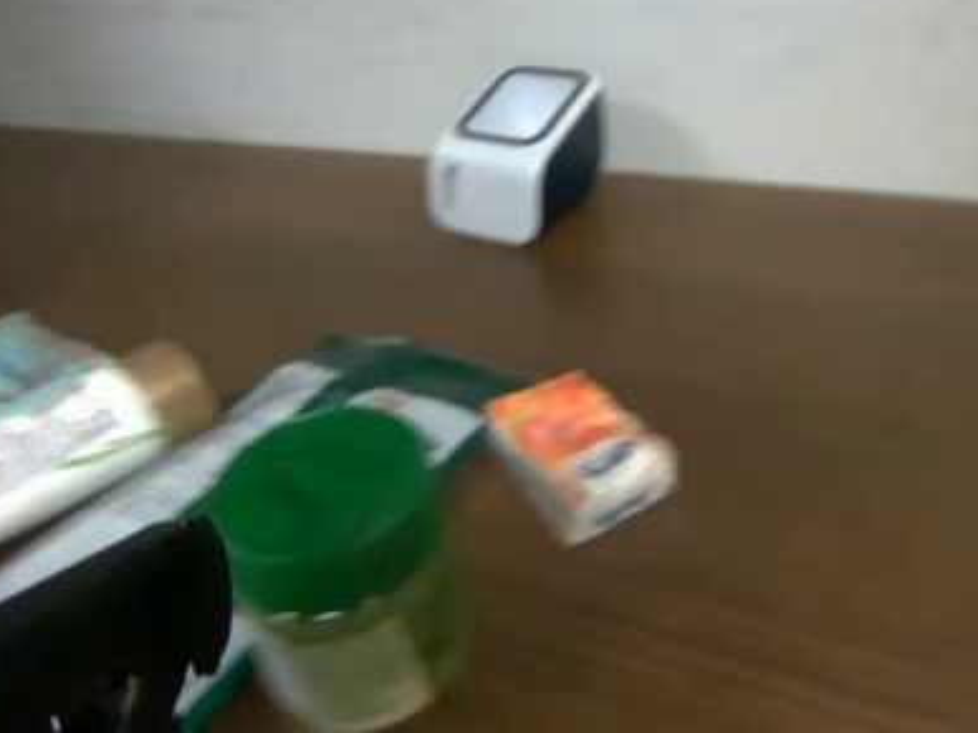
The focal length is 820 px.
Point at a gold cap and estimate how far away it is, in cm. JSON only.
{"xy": [165, 370], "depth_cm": 37.0}
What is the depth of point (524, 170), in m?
0.530
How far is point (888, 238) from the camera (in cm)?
54.1
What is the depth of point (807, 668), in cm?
27.3
